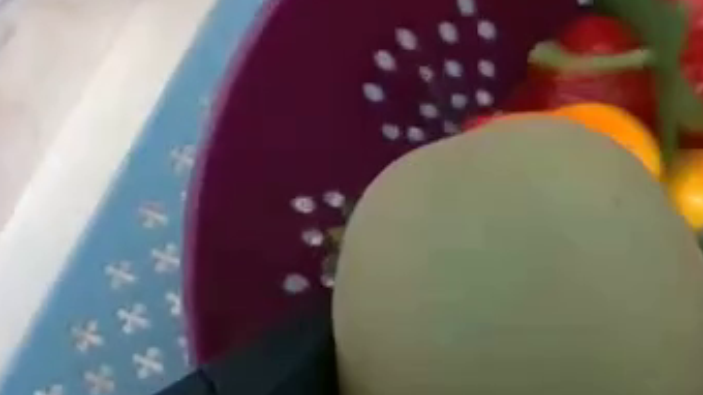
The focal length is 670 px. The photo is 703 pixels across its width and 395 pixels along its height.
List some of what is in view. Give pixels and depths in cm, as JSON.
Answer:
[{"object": "olive-green kiwi", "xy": [524, 315], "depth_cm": 7.5}]

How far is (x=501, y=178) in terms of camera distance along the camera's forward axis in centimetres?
8.2

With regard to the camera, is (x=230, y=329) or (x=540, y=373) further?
(x=230, y=329)

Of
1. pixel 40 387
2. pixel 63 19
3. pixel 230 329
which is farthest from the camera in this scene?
pixel 63 19

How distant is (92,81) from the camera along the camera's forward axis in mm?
333

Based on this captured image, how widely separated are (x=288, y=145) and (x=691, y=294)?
7.0 cm

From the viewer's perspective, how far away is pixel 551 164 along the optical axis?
8.1cm

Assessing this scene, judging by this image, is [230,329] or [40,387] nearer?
[230,329]

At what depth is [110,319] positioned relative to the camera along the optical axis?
17.1 centimetres

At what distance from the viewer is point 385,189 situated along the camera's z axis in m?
0.091

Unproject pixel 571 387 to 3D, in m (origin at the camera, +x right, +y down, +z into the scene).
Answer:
(0.025, 0.021, 0.072)

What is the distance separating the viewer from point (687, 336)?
7.3 cm

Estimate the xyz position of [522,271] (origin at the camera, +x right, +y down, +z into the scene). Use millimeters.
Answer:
(20, 9, 76)

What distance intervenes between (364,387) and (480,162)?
0.103 feet

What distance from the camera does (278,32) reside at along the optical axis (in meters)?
0.112

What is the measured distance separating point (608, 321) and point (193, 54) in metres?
0.139

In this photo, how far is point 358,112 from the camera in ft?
0.421
